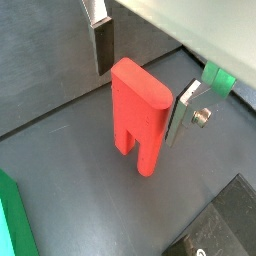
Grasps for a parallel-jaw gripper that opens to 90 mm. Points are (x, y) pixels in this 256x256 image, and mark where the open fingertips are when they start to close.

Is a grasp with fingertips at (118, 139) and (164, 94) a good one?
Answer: Yes

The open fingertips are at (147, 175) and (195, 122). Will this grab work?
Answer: No

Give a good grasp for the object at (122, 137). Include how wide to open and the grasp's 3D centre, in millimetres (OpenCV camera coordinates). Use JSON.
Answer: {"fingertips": [[109, 83], [167, 147]], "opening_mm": 88, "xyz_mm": [10, -14, 166]}

